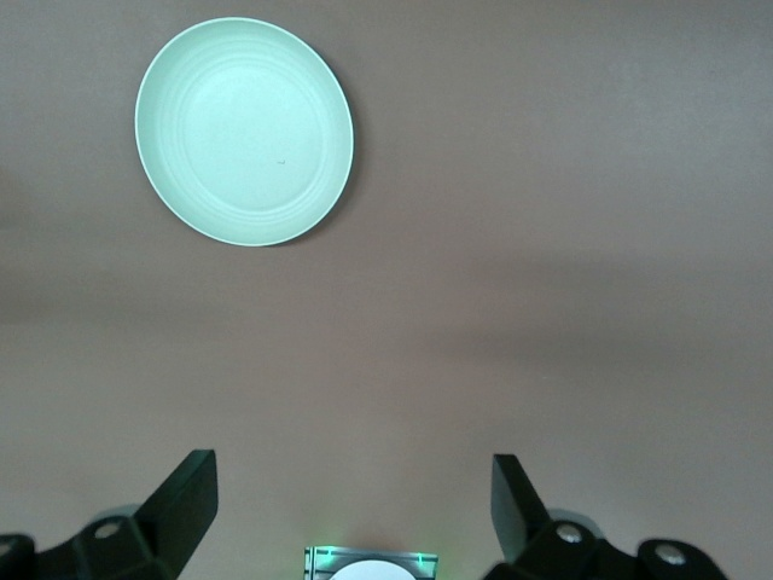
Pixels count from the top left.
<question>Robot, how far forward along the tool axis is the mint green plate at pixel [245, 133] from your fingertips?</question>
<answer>0.364 m</answer>
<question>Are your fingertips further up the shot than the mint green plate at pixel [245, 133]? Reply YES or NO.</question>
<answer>NO</answer>
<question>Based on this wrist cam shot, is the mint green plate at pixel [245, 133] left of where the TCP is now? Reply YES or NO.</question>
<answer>YES</answer>
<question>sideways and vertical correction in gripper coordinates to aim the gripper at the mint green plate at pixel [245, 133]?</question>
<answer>left by 0.141 m, up by 0.190 m</answer>
